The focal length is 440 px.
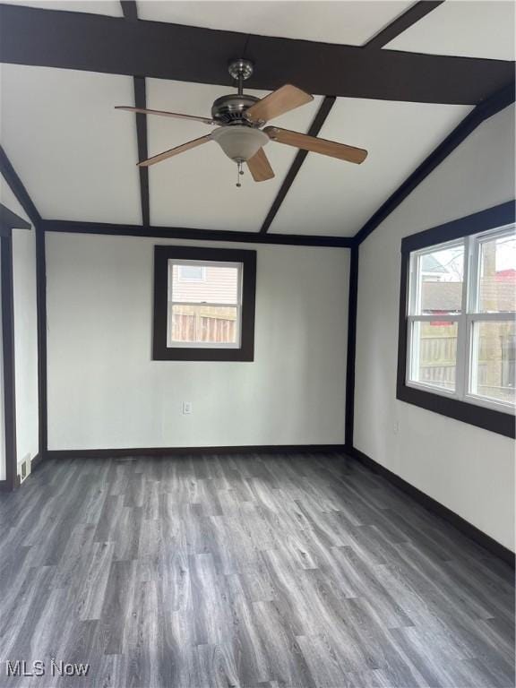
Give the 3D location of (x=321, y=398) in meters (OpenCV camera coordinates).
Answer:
(0.71, 0.61, 4.93)

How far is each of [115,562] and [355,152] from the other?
267 cm

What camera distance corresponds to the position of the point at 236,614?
2.19 meters

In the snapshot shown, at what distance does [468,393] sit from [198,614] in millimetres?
2243

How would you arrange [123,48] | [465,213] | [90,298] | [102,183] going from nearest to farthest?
1. [123,48]
2. [465,213]
3. [102,183]
4. [90,298]

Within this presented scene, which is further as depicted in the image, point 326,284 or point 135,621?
point 326,284

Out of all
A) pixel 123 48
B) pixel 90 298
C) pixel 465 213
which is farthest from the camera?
pixel 90 298

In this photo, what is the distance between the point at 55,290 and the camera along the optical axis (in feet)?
14.5

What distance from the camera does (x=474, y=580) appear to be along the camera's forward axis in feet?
8.29

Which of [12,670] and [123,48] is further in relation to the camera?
[123,48]

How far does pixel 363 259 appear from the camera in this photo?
4754mm

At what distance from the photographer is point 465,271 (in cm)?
316

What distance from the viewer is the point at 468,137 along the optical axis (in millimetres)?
3047

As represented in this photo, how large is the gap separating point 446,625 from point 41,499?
2976 mm

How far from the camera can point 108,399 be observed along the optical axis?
455 centimetres

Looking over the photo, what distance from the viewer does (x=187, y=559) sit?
268 cm

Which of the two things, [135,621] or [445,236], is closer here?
[135,621]

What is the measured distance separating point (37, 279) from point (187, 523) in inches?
109

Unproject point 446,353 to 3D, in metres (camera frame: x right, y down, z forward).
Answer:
(1.46, 0.07, 3.42)

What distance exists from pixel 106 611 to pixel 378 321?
11.0ft

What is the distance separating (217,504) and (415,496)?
1.63 meters

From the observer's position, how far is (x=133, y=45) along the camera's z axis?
2.15m

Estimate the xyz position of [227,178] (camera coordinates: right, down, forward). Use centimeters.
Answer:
(-26, -138, 367)
